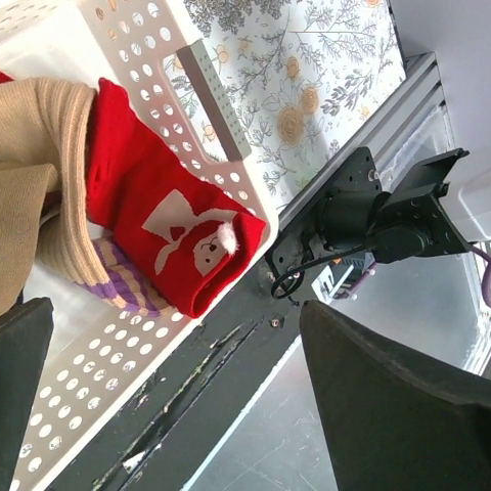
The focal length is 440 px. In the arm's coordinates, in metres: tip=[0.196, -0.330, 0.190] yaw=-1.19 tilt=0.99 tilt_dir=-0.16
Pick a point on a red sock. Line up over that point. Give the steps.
Red sock: at (179, 225)
Where the gripper would land: (13, 262)
Gap right in the image: about 0.098 m
Gap up in the image: about 0.023 m
Image right, in the arm's axes = (cos(yaw), sin(yaw)) = (cos(-1.19), sin(-1.19)) = (0.372, -0.928)
Image up, in the arm's axes = (-sin(yaw), cos(yaw)) = (0.928, 0.372)
Move = gap right * image right + gap up * image up = 0.098 * (0.372, -0.928) + 0.023 * (0.928, 0.372) = (0.058, -0.082) m
Target = tip + move = (0.196, -0.330) + (0.058, -0.082) = (0.254, -0.412) m
Distance to move = sqrt(0.058^2 + (-0.082)^2) = 0.100 m
Already lined up (within 0.02 m)? 0.100 >= 0.02, so no
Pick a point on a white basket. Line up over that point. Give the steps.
White basket: at (109, 40)
Where the gripper would land: (13, 262)
Gap right in the image: about 0.060 m
Gap up in the image: about 0.150 m
Image right, in the arm's axes = (cos(yaw), sin(yaw)) = (cos(-1.19), sin(-1.19)) = (0.372, -0.928)
Image up, in the arm's axes = (-sin(yaw), cos(yaw)) = (0.928, 0.372)
Move = gap right * image right + gap up * image up = 0.060 * (0.372, -0.928) + 0.150 * (0.928, 0.372) = (0.162, 0.000) m
Target = tip + move = (0.196, -0.330) + (0.162, 0.000) = (0.358, -0.330) m
Distance to move = sqrt(0.162^2 + 0.000^2) = 0.162 m
Already lined up (within 0.02 m)? 0.162 >= 0.02, so no
